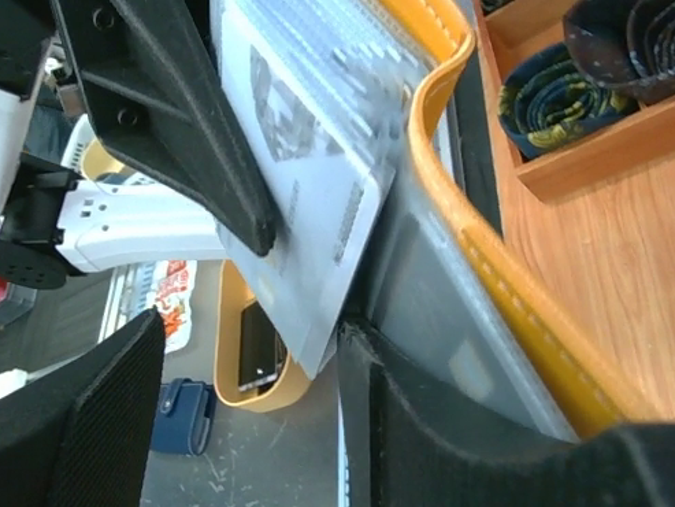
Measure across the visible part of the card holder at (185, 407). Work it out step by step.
Physical span ≈ 7.7 cm
Edges: (177, 454), (191, 380)
Span in pixels = √((191 - 177)² + (454 - 380)²) = 75 px
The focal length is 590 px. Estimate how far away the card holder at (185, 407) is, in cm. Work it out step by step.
Distance from the camera = focal length · physical span / span in pixels = 590 · 7.7 / 75 = 60.6 cm
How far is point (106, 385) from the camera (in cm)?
9.5
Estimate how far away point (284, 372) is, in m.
0.515
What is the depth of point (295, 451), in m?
0.527
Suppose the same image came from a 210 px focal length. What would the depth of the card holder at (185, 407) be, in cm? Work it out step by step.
Distance from the camera = focal length · physical span / span in pixels = 210 · 7.7 / 75 = 21.6 cm
